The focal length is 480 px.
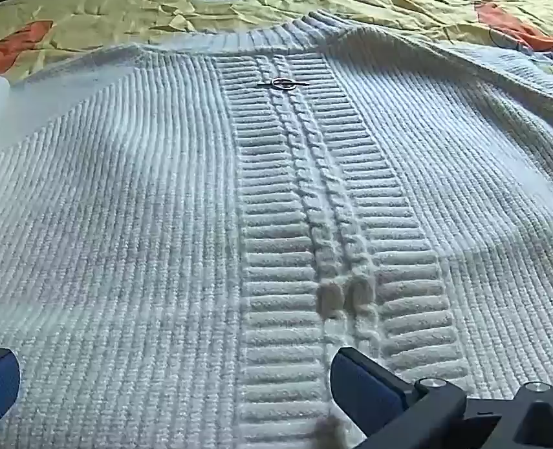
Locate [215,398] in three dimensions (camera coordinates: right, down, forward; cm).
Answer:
(-2.0, 6.1, 16.2)

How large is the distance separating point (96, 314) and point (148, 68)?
0.255m

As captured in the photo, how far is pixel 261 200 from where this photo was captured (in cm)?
24.8

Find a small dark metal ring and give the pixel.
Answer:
[284, 84]

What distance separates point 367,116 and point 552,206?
137mm

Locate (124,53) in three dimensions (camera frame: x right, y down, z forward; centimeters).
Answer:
(-12.9, -15.2, 39.4)

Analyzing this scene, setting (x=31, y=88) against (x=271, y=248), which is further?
(x=31, y=88)

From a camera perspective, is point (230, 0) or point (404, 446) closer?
point (404, 446)

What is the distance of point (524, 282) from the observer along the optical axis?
0.208 metres

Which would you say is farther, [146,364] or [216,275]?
[216,275]

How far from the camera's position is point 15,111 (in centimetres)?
33.1

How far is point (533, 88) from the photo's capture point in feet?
1.063

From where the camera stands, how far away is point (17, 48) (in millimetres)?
470

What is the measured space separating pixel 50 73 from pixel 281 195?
0.269 meters

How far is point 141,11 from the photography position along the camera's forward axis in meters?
0.543

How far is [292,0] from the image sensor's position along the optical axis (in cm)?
55.2

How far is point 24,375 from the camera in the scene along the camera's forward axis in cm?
16.1

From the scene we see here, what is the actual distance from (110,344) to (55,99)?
0.245 metres

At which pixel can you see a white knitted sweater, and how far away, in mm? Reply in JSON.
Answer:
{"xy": [116, 208], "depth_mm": 240}
